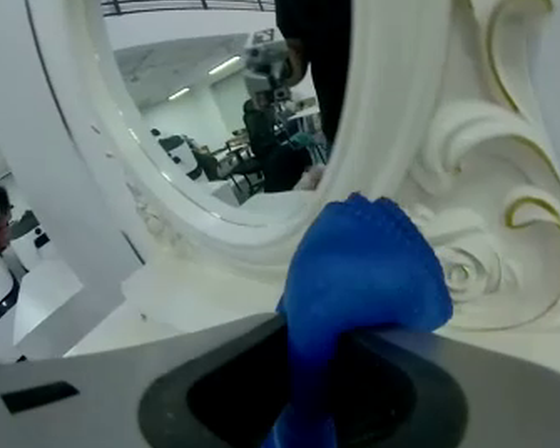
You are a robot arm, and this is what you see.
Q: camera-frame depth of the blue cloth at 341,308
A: 9.1 cm.
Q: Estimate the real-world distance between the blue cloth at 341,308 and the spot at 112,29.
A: 394.5 cm.
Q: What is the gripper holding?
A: A blue cloth
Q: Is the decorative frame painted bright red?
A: No, it's white
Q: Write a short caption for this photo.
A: Robot gripper at an ornate mirror
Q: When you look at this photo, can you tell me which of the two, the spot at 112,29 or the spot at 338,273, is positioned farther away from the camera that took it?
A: The spot at 112,29.
